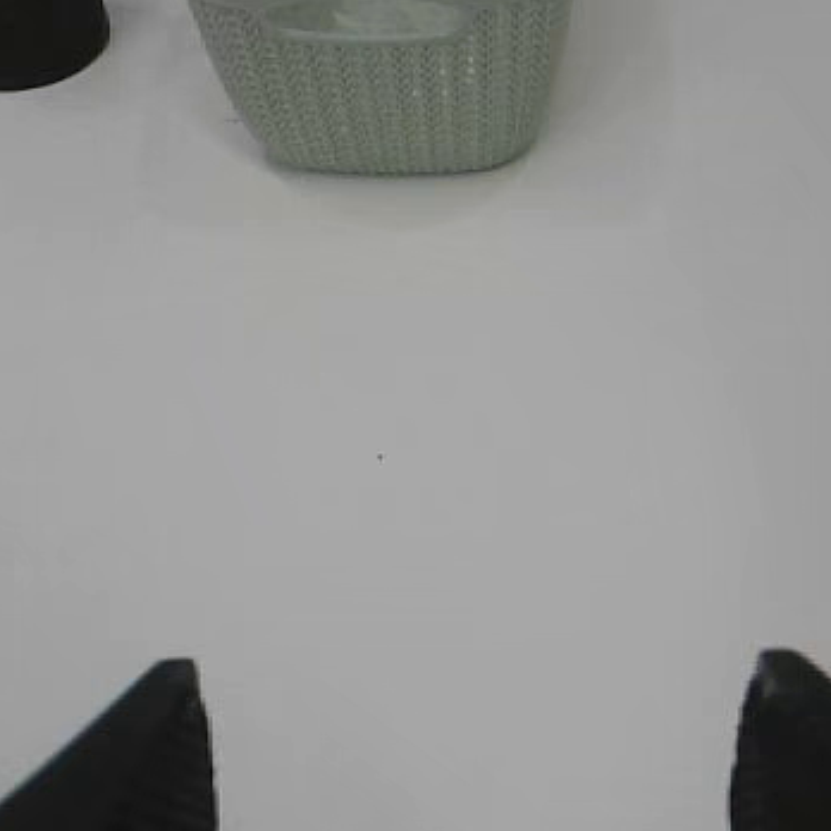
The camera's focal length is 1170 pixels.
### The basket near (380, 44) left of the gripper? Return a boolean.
true

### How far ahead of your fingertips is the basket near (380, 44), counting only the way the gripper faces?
around 35.1 cm

